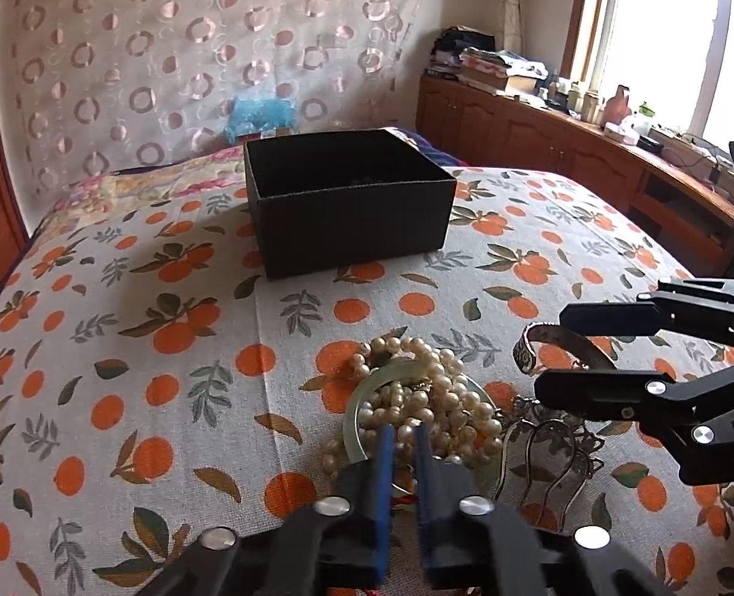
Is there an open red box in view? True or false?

False

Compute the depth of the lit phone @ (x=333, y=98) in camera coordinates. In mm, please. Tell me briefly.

I'd need a view that shows the lit phone, and this one doesn't.

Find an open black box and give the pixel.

(x=343, y=204)

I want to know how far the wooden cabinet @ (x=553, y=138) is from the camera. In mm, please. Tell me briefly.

I'd say 1321 millimeters.

